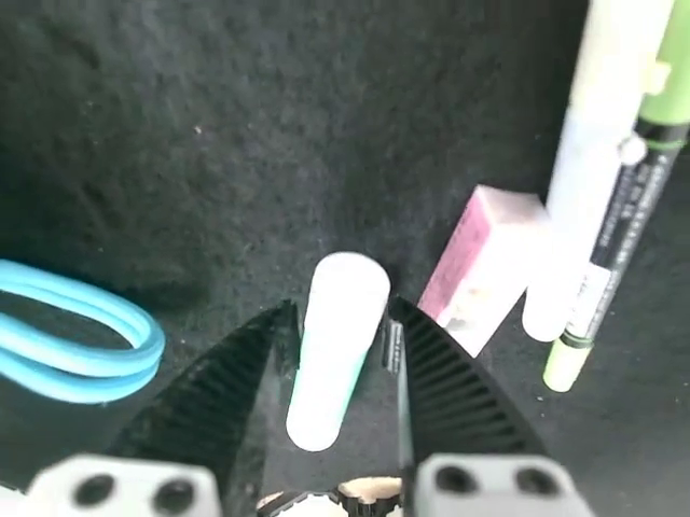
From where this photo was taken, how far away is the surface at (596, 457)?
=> Roughly 216 millimeters
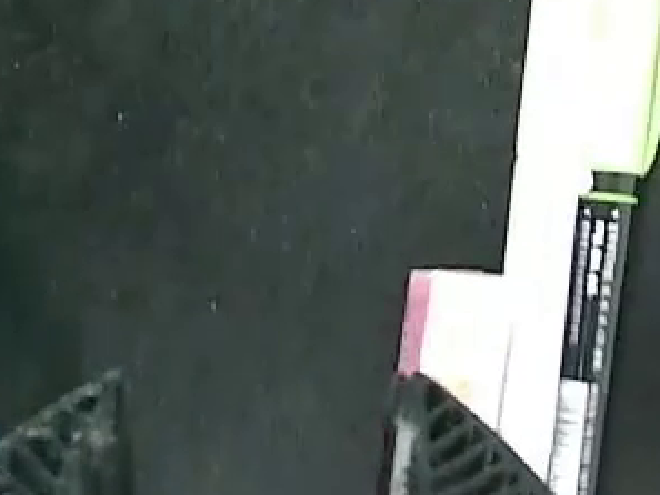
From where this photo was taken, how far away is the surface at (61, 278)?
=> Roughly 197 millimeters
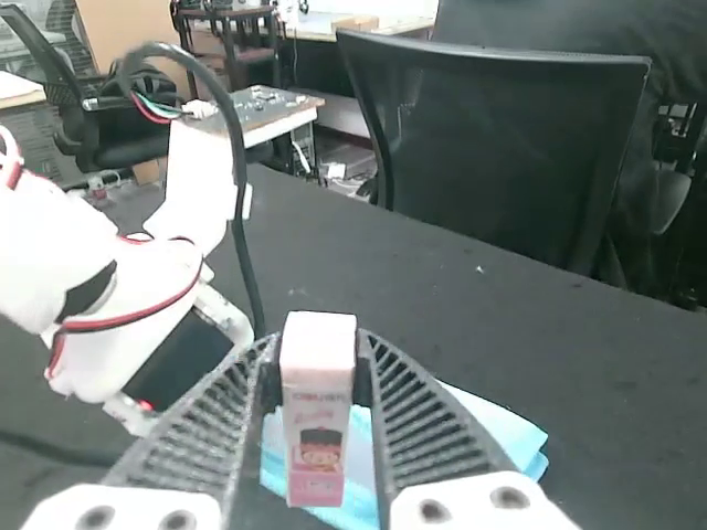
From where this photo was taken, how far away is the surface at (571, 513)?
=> Roughly 284 millimeters
